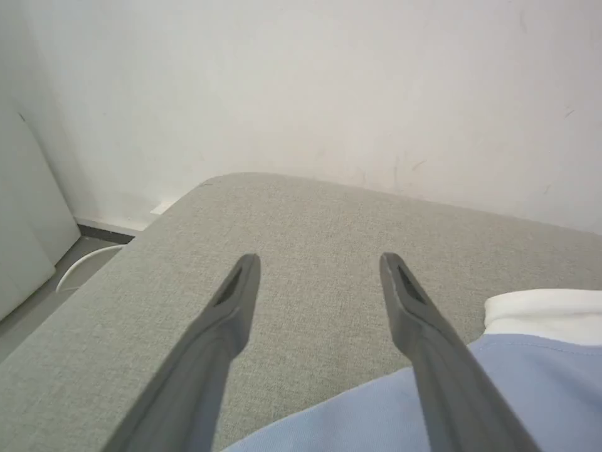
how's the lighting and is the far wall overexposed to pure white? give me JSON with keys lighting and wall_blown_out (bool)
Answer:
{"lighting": "soft, even indoor light", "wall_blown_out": false}
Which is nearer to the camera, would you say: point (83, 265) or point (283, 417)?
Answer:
point (283, 417)
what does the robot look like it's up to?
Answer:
It looks like the open gripper is over some pale blue and white cloth, maybe to pick it up or fold it, though the exact task isn't clear.
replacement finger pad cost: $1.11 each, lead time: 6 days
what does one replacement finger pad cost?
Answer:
One replacement finger pad costs $1.11.
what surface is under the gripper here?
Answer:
It's a flat grey surface with a fabric-like texture and a rounded corner, next to a white wall.
